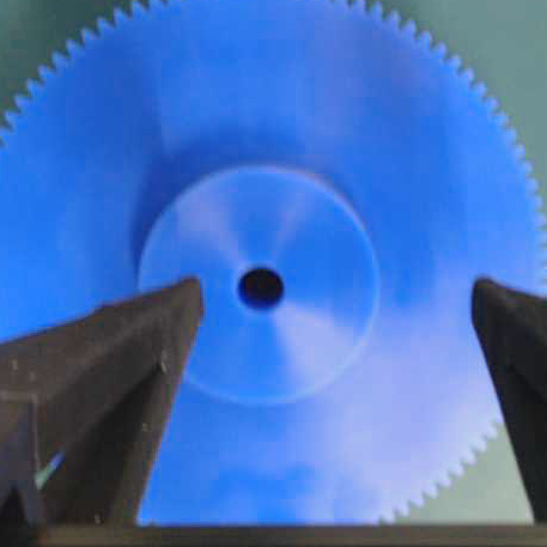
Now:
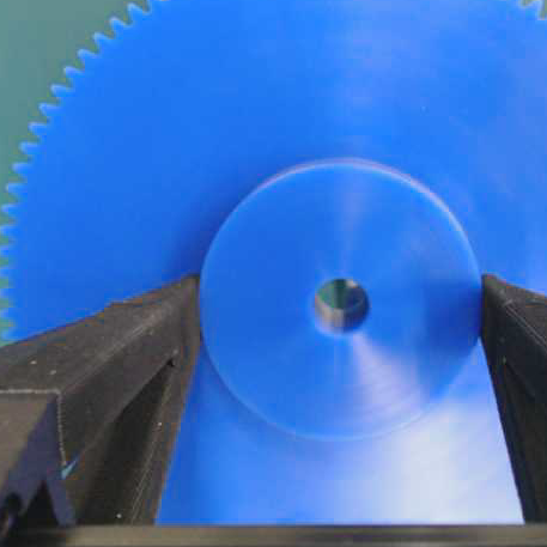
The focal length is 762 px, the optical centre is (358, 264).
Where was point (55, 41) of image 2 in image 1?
out of view
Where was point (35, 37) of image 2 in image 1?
out of view
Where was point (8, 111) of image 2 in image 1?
out of view
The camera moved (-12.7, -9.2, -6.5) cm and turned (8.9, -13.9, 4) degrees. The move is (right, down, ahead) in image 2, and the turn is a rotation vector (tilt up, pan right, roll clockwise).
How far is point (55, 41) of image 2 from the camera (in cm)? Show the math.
In image 1: out of view, so can't triangulate
Estimated depth ≈ 32.7 cm
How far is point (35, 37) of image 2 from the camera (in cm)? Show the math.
In image 1: out of view, so can't triangulate
Estimated depth ≈ 32.9 cm
